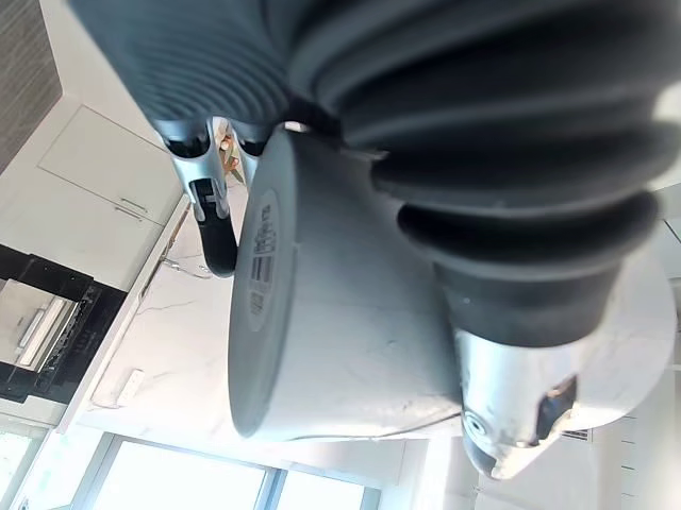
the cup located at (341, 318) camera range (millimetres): 75
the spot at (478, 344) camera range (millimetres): 73
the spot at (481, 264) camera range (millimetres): 57
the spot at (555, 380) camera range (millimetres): 74
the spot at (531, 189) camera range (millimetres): 49
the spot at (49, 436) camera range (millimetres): 1444
